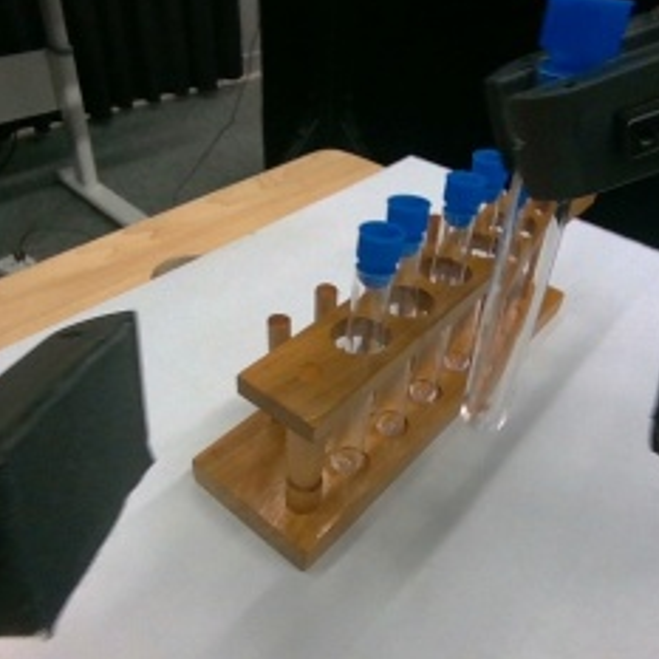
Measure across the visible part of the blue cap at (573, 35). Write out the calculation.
Real span ≈ 1.6 cm
Edge pixels: (541, 32), (619, 41)
Span in pixels = √((619 - 541)² + (41 - 32)²) = 79 px
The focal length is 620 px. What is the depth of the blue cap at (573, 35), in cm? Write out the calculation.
Depth = focal length · real span / span in pixels = 620 · 1.6 / 79 = 12.6 cm
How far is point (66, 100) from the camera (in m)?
1.562
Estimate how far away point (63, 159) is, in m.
1.936
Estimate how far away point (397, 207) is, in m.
0.225
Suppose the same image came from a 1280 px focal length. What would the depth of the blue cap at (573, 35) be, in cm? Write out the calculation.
Depth = focal length · real span / span in pixels = 1280 · 1.6 / 79 = 25.9 cm
